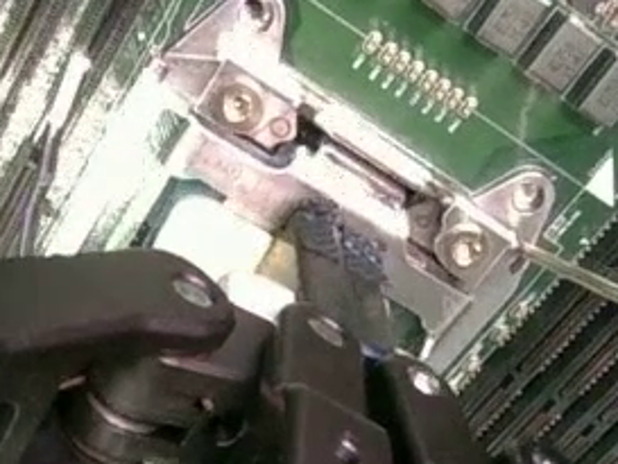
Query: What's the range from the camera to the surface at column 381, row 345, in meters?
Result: 0.133
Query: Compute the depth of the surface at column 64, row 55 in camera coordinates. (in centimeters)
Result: 14.7
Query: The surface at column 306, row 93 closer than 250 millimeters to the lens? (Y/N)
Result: Y
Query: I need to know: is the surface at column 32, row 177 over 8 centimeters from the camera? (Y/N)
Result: Y
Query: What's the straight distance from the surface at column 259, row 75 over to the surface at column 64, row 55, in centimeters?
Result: 3.2
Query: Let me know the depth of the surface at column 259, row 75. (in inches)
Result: 5.8
